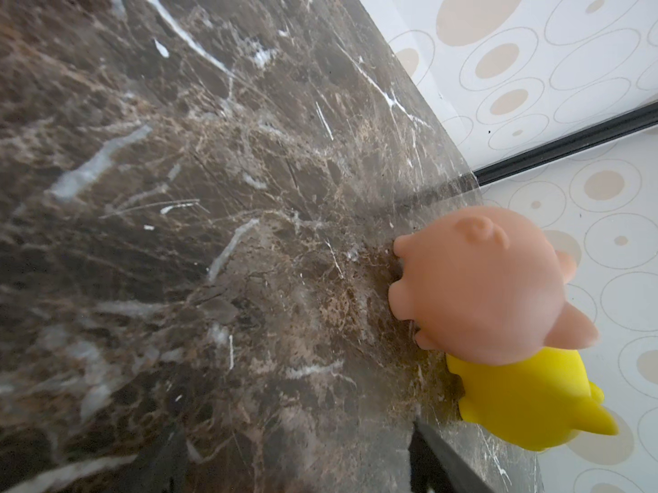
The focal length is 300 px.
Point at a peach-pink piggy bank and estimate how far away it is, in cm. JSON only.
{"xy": [478, 289], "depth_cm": 19.3}
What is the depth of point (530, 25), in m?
0.420
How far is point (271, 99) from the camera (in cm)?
17.3
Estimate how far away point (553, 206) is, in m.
0.670
